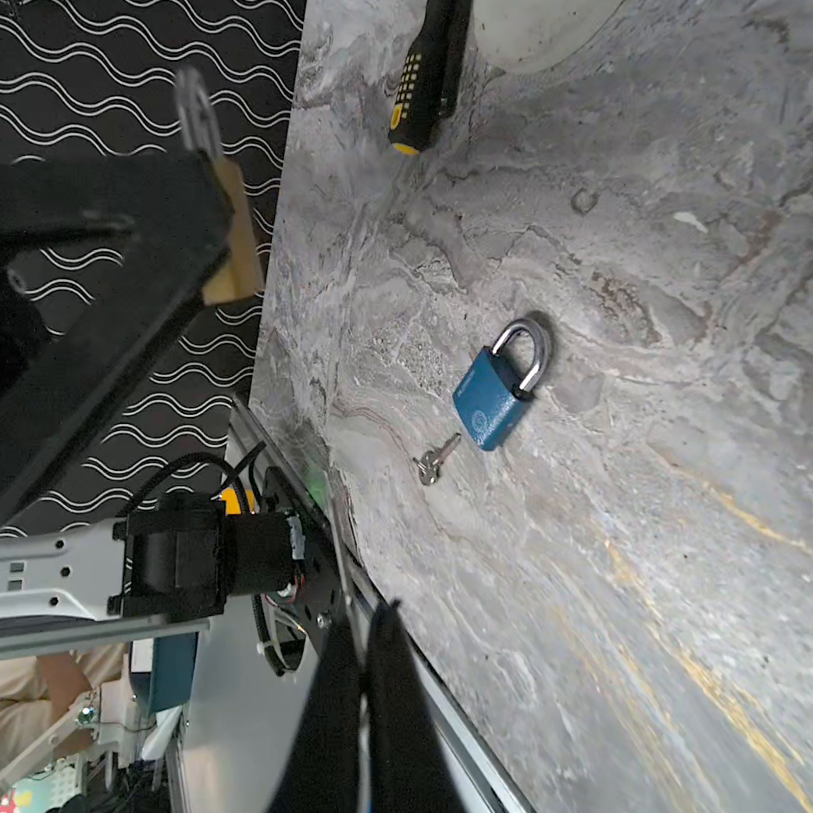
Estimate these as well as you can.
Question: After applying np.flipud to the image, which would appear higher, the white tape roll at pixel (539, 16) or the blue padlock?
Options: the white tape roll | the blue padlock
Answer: the blue padlock

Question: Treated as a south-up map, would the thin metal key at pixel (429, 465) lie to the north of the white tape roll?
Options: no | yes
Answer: yes

